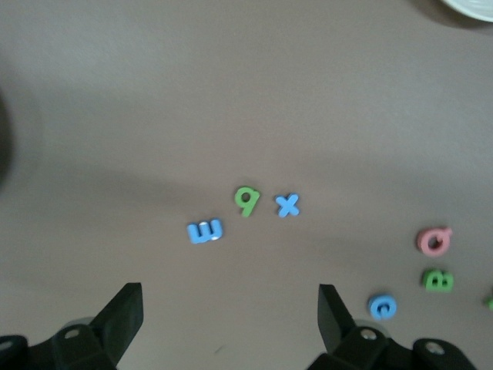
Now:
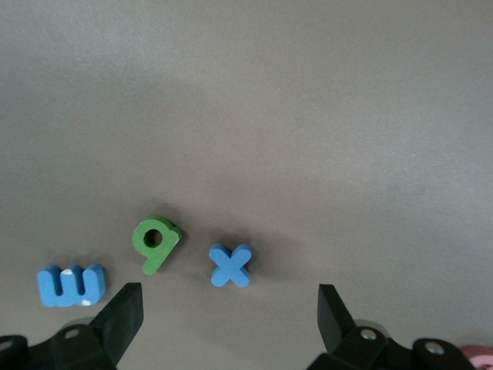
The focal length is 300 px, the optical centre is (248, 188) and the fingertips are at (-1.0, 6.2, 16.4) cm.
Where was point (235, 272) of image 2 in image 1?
[290, 207]
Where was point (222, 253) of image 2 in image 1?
[282, 199]
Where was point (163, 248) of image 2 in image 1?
[251, 201]
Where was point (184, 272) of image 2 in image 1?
[263, 213]
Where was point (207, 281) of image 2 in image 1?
[276, 216]
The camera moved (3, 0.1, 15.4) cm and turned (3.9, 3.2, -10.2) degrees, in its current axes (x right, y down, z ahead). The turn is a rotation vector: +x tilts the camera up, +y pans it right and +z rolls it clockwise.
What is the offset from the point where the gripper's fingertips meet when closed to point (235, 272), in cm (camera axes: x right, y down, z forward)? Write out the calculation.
Same point in image 1: (290, 207)
Lens distortion: small
Without the rotation = (290, 207) rotated by (-3.9, -3.2, 10.2) degrees = (268, 233)
Disparity in y = 233 - 272 = -39 px
Pixels from centre = 233 - 188 = 45 px
Depth = (focal length × move down - pixels from centre × move ahead) / disparity = (300 × 0.1 - 45 × 15.4) / (-39) = (30 - 693) / (-39) = -663 / (-39) = 17.0 cm
Right of the camera = (x - centre x) × depth / focal length = (235 - 248) × 17.0 / 300 = -0.7 cm
Down from the camera = (y - centre y) × depth / focal length = (272 - 188) × 17.0 / 300 = 4.8 cm
From the fingertips = (right, down, depth) - fingertips = (-0.7, 4.8, 17.0) - (-1.0, 6.2, 16.4) = (0.3, -1.4, 0.6) cm
Between the fingers? maybe
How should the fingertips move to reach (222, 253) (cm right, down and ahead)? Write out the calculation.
Same point in image 1: (282, 199)
Lens distortion: small
Without the rotation = (282, 199) rotated by (-3.9, -3.2, 10.2) degrees = (261, 224)
Disparity in x = 261 - 222 = 39 px
Pixels from centre = 261 - 248 = 13 px
Depth = (focal length × move right - pixels from centre × move ahead) / disparity = (300 × 3 - 13 × 15.4) / 39 = (900 - 200.2) / 39 = 699.8 / 39 = 17.9 cm
Right of the camera = (x - centre x) × depth / focal length = (222 - 248) × 17.9 / 300 = -1.6 cm
Down from the camera = (y - centre y) × depth / focal length = (253 - 188) × 17.9 / 300 = 3.9 cm
From the fingertips = (right, down, depth) - fingertips = (-1.6, 3.9, 17.9) - (-1.0, 6.2, 16.4) = (-0.6, -2.3, 1.5) cm
Between the fingers? no
